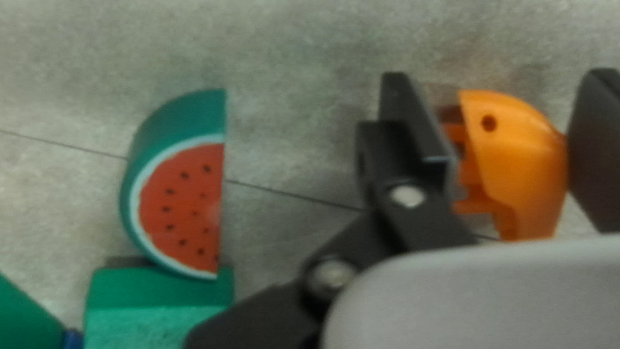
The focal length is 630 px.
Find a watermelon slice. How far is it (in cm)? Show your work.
Position in the image: (176, 162)
Endpoints: (167, 268), (175, 98)
Apparent span = √((175 − 167)² + (268 − 98)²) = 170 px
Physical span ≈ 4.5 cm
Depth = focal length × physical span ÷ apparent span = 630 × 4.5 ÷ 170 = 16.7 cm
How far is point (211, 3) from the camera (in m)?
0.15
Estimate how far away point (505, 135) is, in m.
0.15
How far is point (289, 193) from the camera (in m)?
0.19
